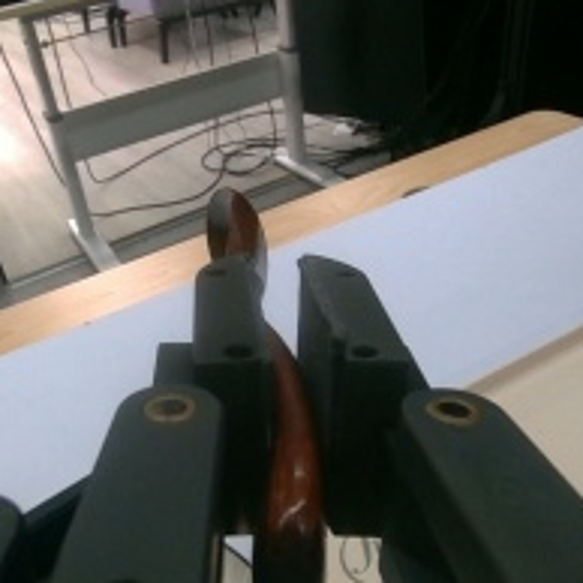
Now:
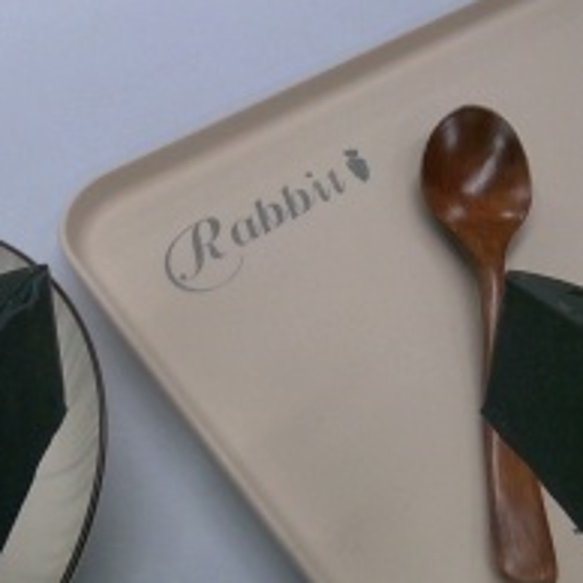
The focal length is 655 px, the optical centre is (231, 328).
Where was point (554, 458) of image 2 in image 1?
on the gripper
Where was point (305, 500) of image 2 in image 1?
out of view
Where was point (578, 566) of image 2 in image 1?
out of view
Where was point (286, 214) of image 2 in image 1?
hidden
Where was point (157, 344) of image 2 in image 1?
out of view
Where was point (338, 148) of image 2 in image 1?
hidden
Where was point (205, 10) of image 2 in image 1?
hidden
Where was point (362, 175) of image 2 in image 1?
hidden
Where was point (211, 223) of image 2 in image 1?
hidden
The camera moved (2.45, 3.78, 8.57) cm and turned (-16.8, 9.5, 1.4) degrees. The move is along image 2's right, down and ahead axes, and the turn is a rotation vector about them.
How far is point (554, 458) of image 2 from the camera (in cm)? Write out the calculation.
Match in image 1: it moves with the camera, so can't triangulate
Estimated depth ≈ 9.1 cm
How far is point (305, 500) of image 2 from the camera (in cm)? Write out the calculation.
Match in image 1: out of view, so can't triangulate
Estimated depth ≈ 19.2 cm
